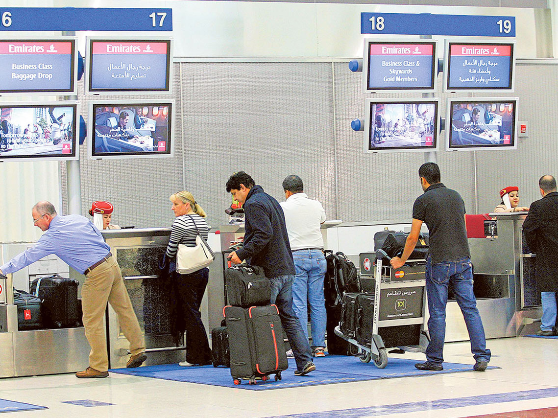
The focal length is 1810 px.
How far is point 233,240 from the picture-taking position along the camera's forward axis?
648 inches

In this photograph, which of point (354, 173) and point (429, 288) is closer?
point (429, 288)

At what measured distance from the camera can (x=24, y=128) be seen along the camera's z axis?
15.2 metres

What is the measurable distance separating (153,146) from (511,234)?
407cm

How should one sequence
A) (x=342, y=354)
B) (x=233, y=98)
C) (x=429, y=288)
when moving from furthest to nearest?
(x=233, y=98) → (x=342, y=354) → (x=429, y=288)

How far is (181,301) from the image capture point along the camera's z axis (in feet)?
51.0

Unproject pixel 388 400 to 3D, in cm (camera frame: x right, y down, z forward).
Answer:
(66, 115, 1084)

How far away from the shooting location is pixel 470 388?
11.6 meters

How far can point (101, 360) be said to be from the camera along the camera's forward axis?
14368 millimetres

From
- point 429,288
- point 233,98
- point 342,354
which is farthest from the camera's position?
point 233,98

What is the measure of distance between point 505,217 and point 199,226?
3.96 metres

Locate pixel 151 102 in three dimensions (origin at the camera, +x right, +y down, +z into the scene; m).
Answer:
(-1.12, -0.93, 15.86)

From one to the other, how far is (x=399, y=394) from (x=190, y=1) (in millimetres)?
10582

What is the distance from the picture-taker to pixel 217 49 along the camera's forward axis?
21.3 metres

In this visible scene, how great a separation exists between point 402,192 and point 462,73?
5.55 m

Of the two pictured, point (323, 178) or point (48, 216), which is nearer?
point (48, 216)

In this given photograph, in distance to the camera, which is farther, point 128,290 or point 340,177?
point 340,177

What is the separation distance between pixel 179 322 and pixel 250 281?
3286 mm

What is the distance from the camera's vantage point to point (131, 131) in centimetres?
1586

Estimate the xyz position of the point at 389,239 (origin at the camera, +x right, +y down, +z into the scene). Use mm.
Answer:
(842, 234, 13803)

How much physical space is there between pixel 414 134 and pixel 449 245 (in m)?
4.07

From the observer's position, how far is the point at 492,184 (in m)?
23.5

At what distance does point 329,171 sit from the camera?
2202 centimetres
